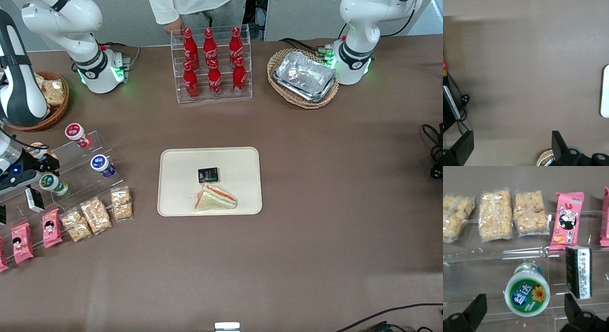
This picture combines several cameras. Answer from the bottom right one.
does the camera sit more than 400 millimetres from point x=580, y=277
no
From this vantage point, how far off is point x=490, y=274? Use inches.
Close to 13.0 inches.
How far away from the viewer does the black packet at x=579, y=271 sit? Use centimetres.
It's about 18.3 centimetres away.
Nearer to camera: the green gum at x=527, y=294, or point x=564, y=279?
The green gum at x=527, y=294 is closer to the camera.
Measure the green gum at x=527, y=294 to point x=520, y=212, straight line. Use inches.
7.1 inches or so.
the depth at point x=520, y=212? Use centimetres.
Looks like 28.0 centimetres.
